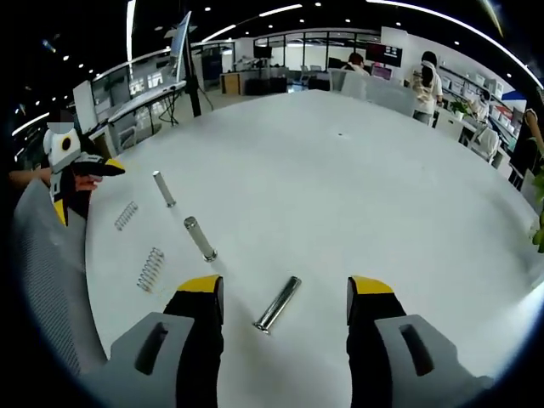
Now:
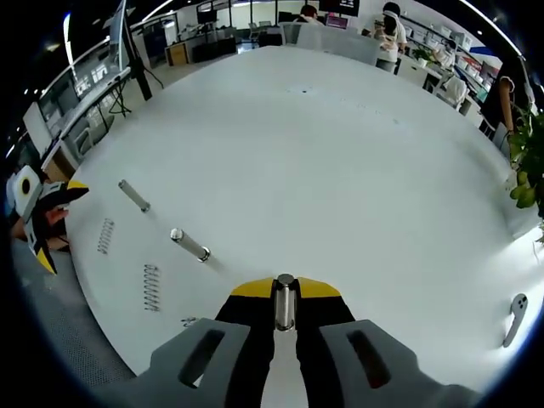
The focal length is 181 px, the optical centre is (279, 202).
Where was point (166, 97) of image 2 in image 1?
[213, 117]
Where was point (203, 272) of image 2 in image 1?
[205, 270]
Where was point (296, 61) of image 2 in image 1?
[339, 107]
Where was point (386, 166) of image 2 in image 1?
[409, 209]
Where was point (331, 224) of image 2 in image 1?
[343, 255]
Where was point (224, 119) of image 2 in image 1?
[263, 146]
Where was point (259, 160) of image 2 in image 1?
[287, 186]
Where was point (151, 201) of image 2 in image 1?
[178, 199]
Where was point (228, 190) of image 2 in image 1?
[251, 206]
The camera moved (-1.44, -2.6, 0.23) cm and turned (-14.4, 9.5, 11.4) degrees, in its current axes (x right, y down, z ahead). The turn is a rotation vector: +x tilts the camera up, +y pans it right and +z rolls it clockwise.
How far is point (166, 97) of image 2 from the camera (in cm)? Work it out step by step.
Match in image 1: (213, 117)
Lens distortion: too large to triangulate
Depth ≈ 40.5 cm
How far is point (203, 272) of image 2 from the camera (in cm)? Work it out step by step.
Match in image 1: (205, 270)
Lens distortion: too large to triangulate
Depth ≈ 15.9 cm
